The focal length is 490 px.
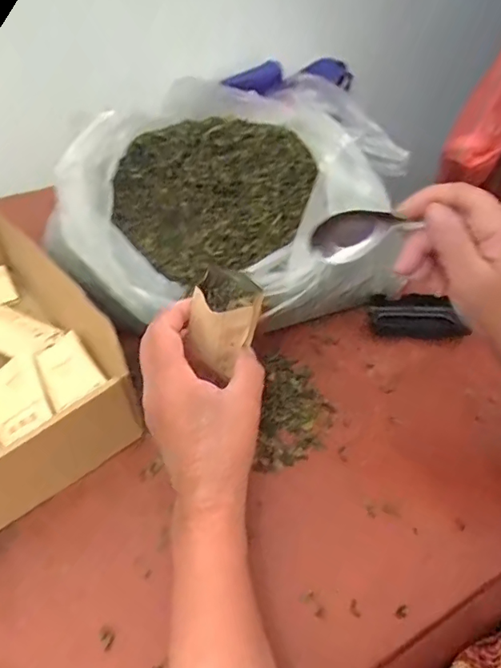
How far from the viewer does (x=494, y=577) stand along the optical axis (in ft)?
1.204

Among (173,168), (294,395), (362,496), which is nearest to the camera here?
(362,496)

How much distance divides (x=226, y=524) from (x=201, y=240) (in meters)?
0.313

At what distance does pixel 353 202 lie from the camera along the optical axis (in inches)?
19.98

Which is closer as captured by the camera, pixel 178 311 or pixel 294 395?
pixel 178 311

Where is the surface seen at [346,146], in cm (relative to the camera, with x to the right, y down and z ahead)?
(9.5, -18.7, 49.3)

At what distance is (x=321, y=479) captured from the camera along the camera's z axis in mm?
416

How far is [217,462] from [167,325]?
0.312ft

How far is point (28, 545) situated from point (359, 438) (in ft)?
0.925

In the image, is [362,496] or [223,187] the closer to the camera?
[362,496]

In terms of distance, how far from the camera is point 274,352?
499 millimetres

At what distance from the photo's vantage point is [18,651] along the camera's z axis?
0.330 m

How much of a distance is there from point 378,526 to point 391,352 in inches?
7.28

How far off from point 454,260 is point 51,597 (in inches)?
14.51

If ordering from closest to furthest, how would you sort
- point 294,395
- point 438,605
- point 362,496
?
1. point 438,605
2. point 362,496
3. point 294,395

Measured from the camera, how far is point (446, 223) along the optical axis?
335 mm

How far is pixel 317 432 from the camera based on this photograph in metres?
0.444

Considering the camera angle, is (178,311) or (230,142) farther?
(230,142)

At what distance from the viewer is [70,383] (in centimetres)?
45.4

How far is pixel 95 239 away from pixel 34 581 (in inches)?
10.73

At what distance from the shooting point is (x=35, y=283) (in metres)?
0.546

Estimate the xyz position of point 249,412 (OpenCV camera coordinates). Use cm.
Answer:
(-0.1, 5.1, 32.0)

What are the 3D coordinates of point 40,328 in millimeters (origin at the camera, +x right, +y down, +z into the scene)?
(-210, -5, 495)
